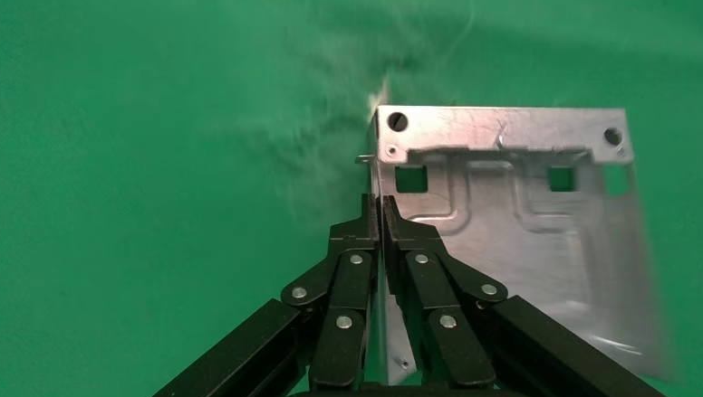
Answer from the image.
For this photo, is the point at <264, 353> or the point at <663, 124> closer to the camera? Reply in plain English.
The point at <264, 353>, it seems.
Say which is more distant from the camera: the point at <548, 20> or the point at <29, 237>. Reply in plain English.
The point at <548, 20> is deeper.
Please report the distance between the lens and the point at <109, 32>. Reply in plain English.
That's 16.9 cm.
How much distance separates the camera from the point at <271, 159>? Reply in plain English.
Somewhere near 17.6 cm.
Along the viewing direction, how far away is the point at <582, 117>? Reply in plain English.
Maybe 16.2 cm.
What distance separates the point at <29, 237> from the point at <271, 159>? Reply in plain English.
Close to 10.1 cm.
